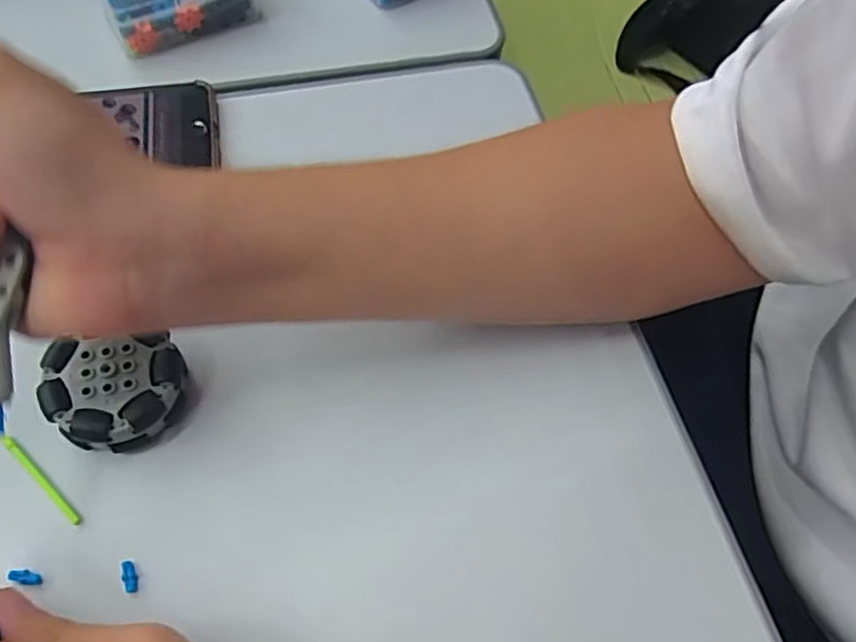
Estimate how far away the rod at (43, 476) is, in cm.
29.1
